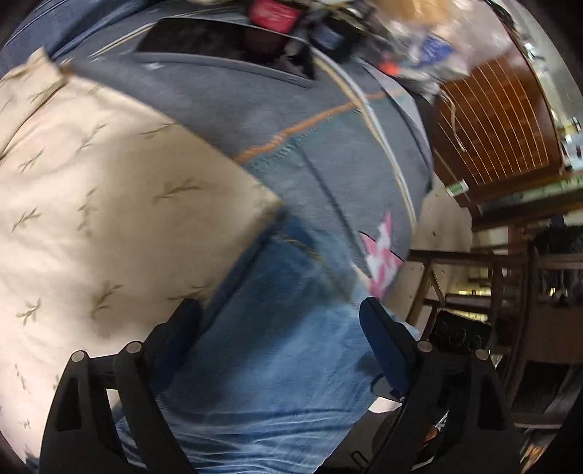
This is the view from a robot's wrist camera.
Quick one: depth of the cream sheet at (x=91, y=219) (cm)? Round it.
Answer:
I'd say 9 centimeters.
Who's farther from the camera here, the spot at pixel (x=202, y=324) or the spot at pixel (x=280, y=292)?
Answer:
Looks like the spot at pixel (x=280, y=292).
